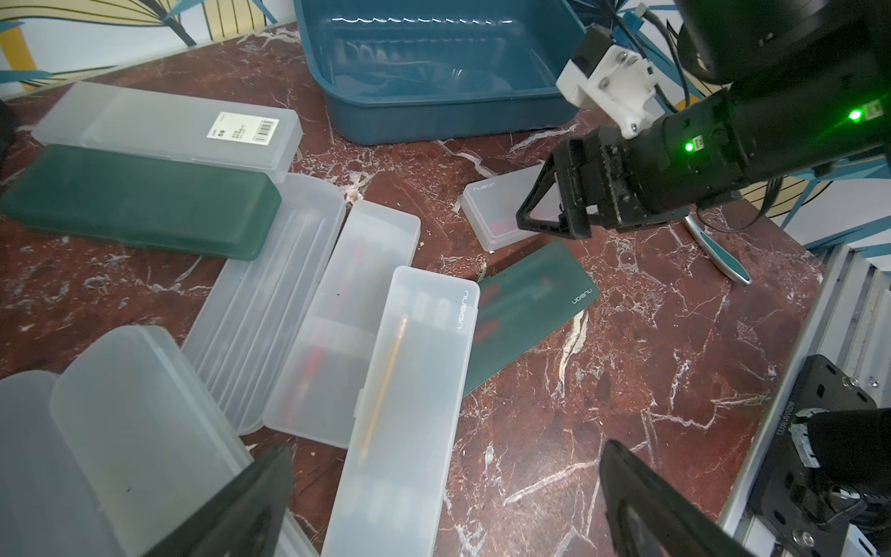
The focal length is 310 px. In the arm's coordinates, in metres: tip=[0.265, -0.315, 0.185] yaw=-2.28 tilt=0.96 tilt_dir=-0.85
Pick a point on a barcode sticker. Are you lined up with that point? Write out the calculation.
Barcode sticker: at (242, 128)
Going straight down, the gripper lands at: (405, 449)
Offset right in the picture ≈ -0.167 m
Offset up in the picture ≈ 0.250 m
Picture right, in the arm's axes = (cos(yaw), sin(yaw)) = (cos(-2.28), sin(-2.28)) = (-0.651, -0.759)
Picture up, in the arm's axes = (-sin(yaw), cos(yaw)) = (0.759, -0.651)
Move = offset right × picture right + offset up × picture up = -0.167 × (-0.651, -0.759) + 0.250 × (0.759, -0.651) = (0.298, -0.036) m
Goal = tip + move = (0.265, -0.315) + (0.298, -0.036) = (0.563, -0.351) m
Distance to move = √(0.298² + (-0.036)²) = 0.300 m
Lined up (within 0.02 m)? 0.300 ≥ 0.02, so no
